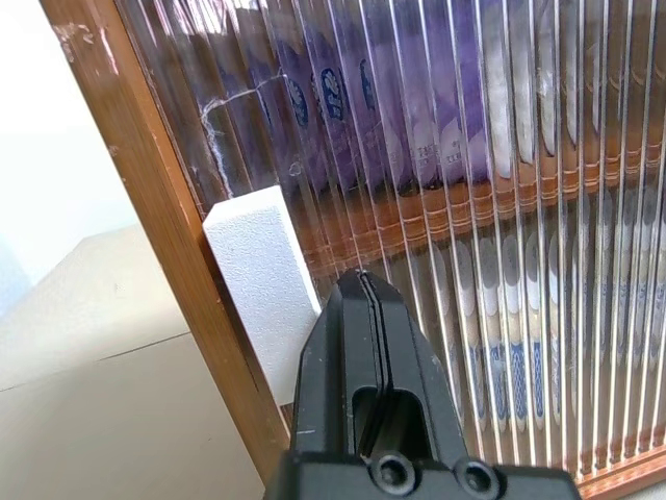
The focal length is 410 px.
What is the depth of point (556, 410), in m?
0.162
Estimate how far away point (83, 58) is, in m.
0.078
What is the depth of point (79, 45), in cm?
7.7
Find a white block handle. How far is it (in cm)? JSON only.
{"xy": [261, 281], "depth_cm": 9.3}
